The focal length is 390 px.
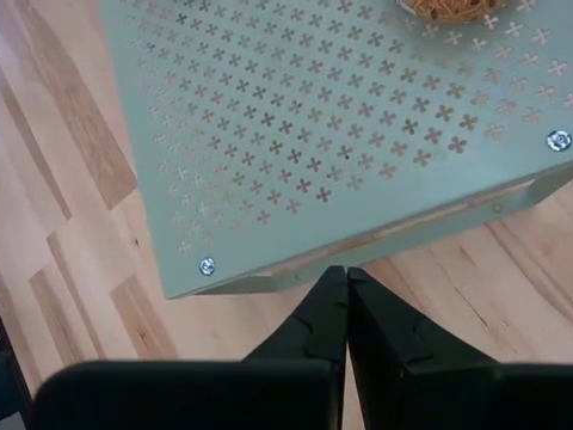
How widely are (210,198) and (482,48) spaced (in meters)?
0.148

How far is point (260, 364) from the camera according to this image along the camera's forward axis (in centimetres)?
3.5

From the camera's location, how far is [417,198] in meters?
0.168

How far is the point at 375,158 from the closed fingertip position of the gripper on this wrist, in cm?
8.6

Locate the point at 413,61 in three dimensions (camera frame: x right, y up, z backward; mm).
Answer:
(59, 71, -176)

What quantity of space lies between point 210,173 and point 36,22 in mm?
454

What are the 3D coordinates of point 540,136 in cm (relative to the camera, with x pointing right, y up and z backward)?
(10.5, 3.2, -15.3)

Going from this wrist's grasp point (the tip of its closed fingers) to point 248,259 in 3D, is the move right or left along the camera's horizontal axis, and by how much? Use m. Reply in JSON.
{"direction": "left", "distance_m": 0.036}

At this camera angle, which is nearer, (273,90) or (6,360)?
(273,90)

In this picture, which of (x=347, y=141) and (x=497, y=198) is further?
(x=497, y=198)

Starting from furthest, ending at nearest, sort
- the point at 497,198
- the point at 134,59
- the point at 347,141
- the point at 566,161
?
the point at 497,198
the point at 134,59
the point at 347,141
the point at 566,161

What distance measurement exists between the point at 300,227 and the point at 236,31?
0.373ft

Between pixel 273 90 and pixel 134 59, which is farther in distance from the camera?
pixel 134 59

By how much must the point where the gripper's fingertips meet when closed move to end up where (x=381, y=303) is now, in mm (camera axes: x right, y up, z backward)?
(2, 1, 29)

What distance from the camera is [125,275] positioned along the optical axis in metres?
0.407

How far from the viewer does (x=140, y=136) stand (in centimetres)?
22.5

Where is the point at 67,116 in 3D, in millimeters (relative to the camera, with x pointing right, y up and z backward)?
(-253, 114, -461)

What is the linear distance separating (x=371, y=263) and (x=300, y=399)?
11.66 inches

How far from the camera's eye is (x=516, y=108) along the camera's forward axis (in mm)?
157

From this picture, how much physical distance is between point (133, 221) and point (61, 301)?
0.407 ft

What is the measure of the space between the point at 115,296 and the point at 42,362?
0.388ft

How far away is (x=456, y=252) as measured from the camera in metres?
0.299

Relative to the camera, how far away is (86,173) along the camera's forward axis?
0.441m

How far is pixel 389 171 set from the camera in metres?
0.174

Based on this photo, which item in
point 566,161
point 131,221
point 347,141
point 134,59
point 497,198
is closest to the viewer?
point 566,161

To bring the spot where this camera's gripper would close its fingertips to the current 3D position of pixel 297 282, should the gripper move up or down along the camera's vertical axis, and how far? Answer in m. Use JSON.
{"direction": "down", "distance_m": 0.040}

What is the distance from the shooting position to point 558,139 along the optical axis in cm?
15.0
